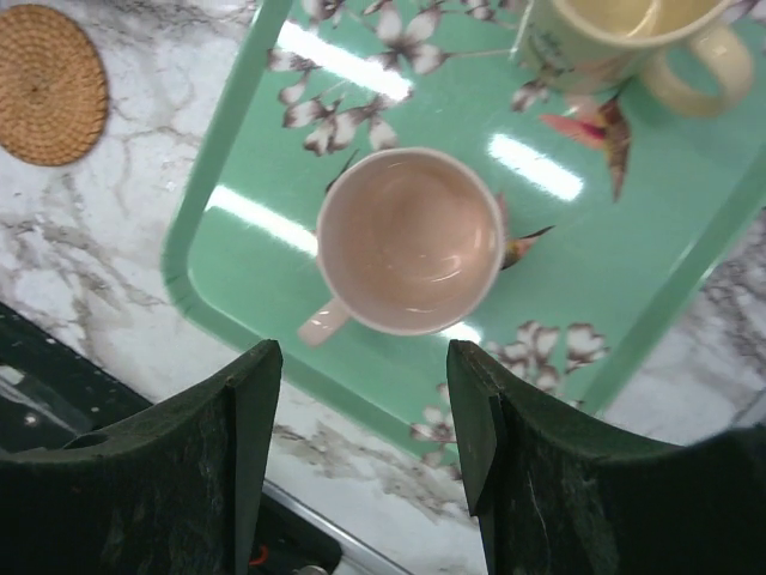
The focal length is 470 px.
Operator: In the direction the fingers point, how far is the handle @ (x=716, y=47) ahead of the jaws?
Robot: approx. 10.9 cm
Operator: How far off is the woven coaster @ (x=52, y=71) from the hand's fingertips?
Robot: approx. 33.4 cm
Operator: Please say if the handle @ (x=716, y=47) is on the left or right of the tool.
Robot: right
